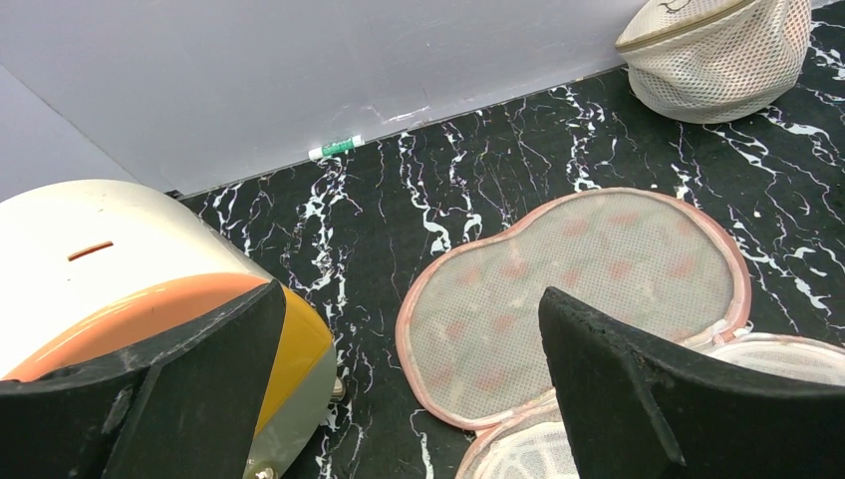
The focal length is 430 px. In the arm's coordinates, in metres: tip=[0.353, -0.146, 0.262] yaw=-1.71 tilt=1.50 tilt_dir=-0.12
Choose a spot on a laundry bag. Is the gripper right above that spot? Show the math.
Laundry bag: pixel (713, 52)
Spot straight below the gripper: (486, 436)
Offset right in the picture ≈ 0.259 m
Offset up in the picture ≈ 0.327 m
Picture right, in the arm's axes = (cos(yaw), sin(yaw)) = (cos(-1.71), sin(-1.71)) = (-0.139, -0.990)
Picture up, in the arm's axes = (-sin(yaw), cos(yaw)) = (0.990, -0.139)
Move = offset right × picture right + offset up × picture up = 0.259 × (-0.139, -0.990) + 0.327 × (0.990, -0.139) = (0.288, -0.302) m
Goal = tip + move = (0.353, -0.146) + (0.288, -0.302) = (0.641, -0.448) m
Distance to move = √(0.288² + (-0.302)²) = 0.417 m
Lined up (within 0.02 m)? 0.417 ≥ 0.02, so no
